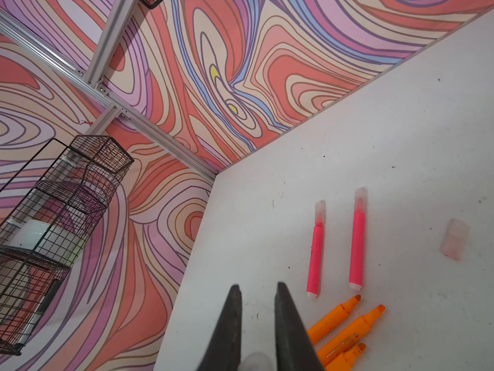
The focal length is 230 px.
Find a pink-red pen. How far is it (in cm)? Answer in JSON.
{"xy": [317, 239], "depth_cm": 35.8}
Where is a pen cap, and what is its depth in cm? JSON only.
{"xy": [319, 210], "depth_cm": 39.1}
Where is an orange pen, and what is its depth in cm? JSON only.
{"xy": [340, 314], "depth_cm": 27.9}
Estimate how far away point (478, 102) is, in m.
0.305
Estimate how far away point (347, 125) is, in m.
0.465
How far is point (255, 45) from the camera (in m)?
0.525
